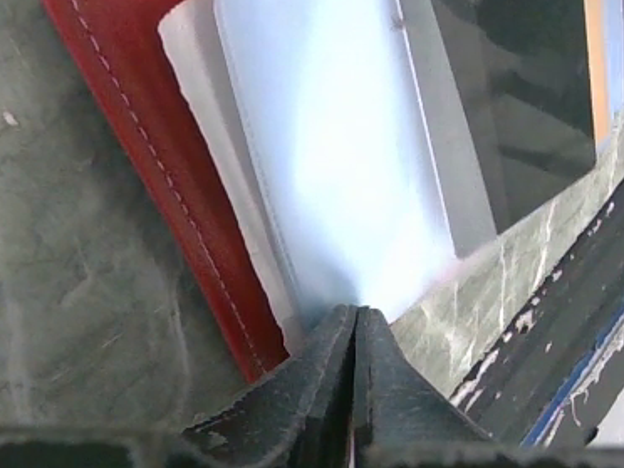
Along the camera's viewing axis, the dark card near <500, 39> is 0.150 meters out.
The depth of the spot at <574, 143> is 0.186 meters.
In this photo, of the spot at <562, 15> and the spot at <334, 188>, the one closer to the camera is the spot at <334, 188>.
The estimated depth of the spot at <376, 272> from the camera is 0.149 meters.
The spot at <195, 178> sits 0.112 meters from the camera.
